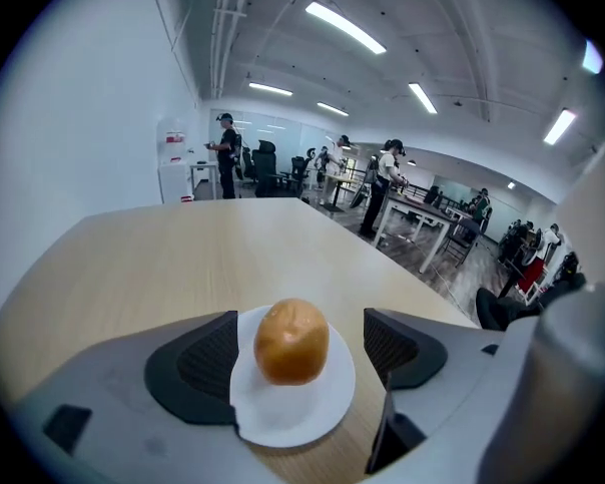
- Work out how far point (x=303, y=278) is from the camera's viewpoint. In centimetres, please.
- The camera is 26.1 cm from point (x=303, y=278).
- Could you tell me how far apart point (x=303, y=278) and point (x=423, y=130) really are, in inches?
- About 206.6 in.
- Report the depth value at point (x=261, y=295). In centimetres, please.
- It's about 21.4 cm away.
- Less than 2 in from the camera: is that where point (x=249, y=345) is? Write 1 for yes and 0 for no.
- 0
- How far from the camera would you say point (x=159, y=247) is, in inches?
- I'd say 9.9 in.
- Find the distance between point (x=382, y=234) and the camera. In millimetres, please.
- Point (x=382, y=234) sits about 1956 mm away.
